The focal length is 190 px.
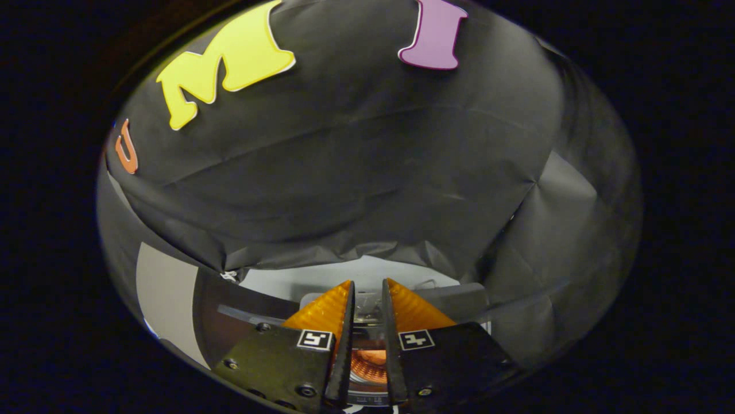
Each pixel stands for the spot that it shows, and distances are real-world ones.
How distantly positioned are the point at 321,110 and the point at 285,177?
218 millimetres

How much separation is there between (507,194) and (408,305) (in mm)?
529

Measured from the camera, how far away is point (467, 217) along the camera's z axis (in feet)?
1.686

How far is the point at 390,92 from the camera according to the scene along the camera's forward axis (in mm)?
292

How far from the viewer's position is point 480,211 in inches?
19.58

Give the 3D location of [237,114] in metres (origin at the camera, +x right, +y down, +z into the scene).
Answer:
(-0.286, -0.231, 0.254)

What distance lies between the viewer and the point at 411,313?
0.093 meters

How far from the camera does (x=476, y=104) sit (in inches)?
11.95

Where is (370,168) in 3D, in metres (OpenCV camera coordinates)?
(-0.005, -0.117, 0.449)

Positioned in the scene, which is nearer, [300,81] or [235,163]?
[300,81]

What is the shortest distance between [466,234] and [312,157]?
51.4cm

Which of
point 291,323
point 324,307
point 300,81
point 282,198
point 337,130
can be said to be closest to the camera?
point 291,323

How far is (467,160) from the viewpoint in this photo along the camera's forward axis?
428 millimetres

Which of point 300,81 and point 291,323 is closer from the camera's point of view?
point 291,323

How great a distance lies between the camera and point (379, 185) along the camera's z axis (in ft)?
1.608

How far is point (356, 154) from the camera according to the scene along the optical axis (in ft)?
1.353

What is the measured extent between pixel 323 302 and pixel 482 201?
52.9cm

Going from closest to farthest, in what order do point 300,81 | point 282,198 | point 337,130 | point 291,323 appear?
point 291,323, point 300,81, point 337,130, point 282,198

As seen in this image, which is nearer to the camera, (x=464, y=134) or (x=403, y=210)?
(x=464, y=134)

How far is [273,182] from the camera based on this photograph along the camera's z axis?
0.436 metres

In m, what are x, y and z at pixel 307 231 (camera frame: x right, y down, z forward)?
(-0.213, 0.079, 0.575)

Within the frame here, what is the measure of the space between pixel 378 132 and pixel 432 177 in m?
0.200

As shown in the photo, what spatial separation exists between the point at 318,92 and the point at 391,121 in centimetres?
16.9
